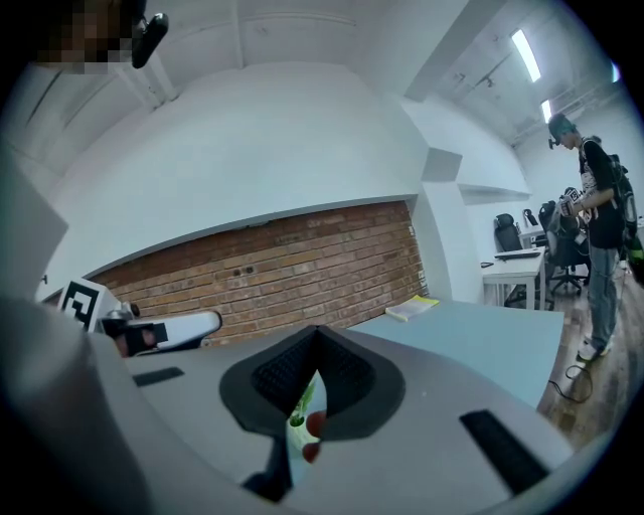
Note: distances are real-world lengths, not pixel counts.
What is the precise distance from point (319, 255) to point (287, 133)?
736 mm

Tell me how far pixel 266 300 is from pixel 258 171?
659 millimetres

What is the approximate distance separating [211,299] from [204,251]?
260mm

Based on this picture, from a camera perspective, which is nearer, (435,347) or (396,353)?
(396,353)

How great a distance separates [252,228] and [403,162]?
40.44 inches

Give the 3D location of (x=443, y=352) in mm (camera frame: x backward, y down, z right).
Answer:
(-362, 327, 404)

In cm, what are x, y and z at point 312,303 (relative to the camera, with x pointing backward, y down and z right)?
(-78.2, 26.8, -3.9)

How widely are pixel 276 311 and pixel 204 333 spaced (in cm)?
66.6

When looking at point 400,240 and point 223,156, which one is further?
point 400,240

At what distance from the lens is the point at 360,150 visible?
0.796m

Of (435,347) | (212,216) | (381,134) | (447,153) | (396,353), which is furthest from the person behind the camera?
(381,134)

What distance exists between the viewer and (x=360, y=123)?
83.3 centimetres

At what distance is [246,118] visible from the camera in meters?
0.707

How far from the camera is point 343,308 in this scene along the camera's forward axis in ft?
2.641

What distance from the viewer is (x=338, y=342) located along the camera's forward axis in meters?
0.075

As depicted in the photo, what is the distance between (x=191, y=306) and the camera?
26.33 inches

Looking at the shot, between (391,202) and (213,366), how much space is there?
111.2 centimetres

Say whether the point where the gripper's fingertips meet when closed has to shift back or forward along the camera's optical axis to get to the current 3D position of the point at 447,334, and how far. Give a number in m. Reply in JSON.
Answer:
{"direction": "forward", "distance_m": 0.332}

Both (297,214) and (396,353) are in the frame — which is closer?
(396,353)

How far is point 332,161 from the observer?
2.472 feet

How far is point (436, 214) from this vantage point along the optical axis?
77.4 centimetres

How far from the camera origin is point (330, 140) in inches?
30.39

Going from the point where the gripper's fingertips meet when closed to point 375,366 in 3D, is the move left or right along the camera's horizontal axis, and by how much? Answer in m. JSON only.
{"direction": "right", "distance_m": 0.030}

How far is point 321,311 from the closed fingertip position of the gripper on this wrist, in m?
0.726

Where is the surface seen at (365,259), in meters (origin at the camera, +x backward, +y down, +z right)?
(-0.863, 0.036, 0.268)

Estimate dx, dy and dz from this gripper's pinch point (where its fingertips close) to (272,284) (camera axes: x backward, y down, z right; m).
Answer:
(-0.655, 0.110, -0.240)

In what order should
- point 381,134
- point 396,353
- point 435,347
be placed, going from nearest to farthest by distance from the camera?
point 396,353
point 435,347
point 381,134
